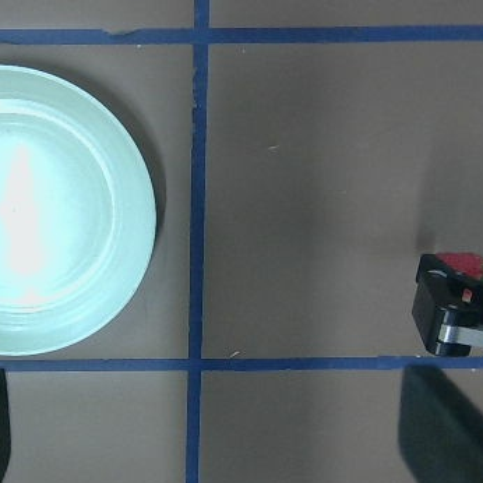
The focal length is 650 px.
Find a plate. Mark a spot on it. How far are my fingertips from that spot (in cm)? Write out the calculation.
Where the fingertips would meet: pixel (203, 379), depth ~ 15.9 cm
Plate: pixel (7, 194), depth ~ 44.7 cm
Ahead = object depth - fingertip depth = 44.7 - 15.9 = 28.8 cm
Right of the fingertips ~ -11.3 cm
Down from the fingertips ~ -5.7 cm
Total distance = sqrt(ahead**2 + right**2 + down**2) = sqrt(28.8**2 + (-11.3)**2 + (-5.7)**2) = 31.5 cm
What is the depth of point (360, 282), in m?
0.472
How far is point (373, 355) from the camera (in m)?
0.487
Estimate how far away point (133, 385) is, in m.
0.495
